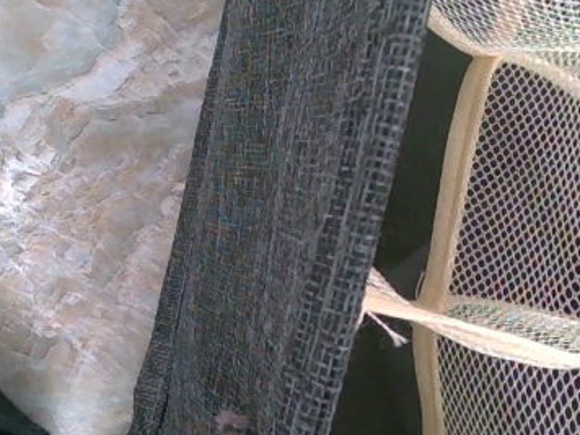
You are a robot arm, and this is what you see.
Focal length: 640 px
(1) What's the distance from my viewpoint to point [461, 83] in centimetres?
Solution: About 17.4 centimeters.
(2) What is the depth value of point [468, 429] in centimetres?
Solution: About 16.6 centimeters.
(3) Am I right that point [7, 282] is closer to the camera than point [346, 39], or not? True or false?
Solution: False.
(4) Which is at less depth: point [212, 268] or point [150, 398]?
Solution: Point [212, 268].
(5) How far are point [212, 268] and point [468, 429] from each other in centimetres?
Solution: About 8.6 centimeters.
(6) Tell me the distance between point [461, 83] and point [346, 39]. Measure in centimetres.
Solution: About 10.4 centimeters.
